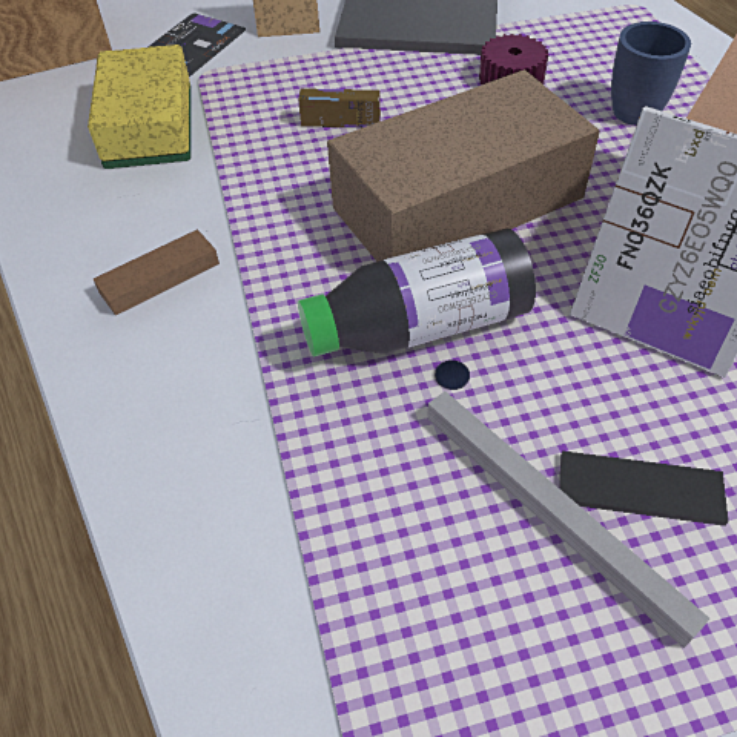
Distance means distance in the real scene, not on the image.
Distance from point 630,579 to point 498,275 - 159 mm
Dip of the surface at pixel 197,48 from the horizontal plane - 0°
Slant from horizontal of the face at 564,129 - 0°
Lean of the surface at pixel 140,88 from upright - 90°
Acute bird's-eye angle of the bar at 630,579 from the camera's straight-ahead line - 38°
